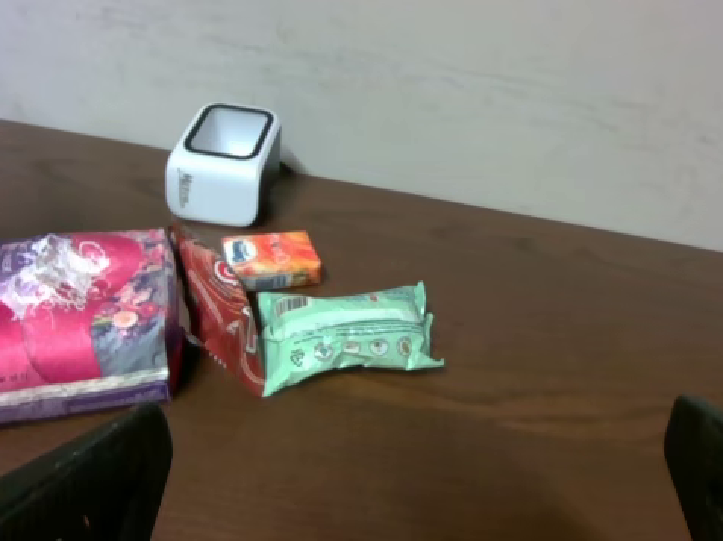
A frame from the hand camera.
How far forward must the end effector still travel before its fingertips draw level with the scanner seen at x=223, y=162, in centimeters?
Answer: 37.9 centimeters
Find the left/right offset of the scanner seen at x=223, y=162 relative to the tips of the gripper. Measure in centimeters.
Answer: 17.6 centimeters to the left
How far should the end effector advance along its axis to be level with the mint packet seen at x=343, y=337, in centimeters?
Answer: 20.1 centimeters
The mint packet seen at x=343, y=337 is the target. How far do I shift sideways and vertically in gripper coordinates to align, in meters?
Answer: 0.045 meters to the left, 0.104 meters down
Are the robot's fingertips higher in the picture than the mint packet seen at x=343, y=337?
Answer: no
